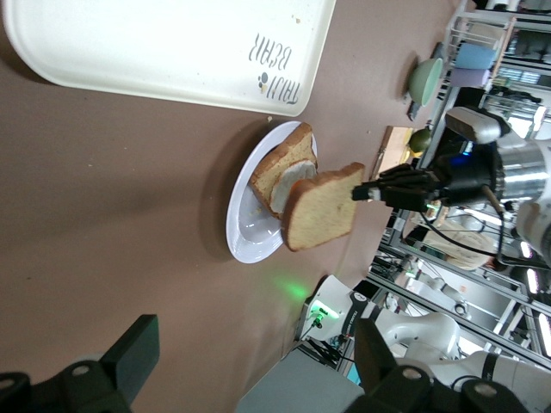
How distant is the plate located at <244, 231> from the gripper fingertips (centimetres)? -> 31.3 centimetres
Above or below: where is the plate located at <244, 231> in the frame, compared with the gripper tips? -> Above
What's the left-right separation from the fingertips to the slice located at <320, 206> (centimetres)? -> Right: 7.2 centimetres
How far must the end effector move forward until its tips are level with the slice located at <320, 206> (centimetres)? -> 33.2 centimetres
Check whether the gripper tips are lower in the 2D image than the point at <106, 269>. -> Yes
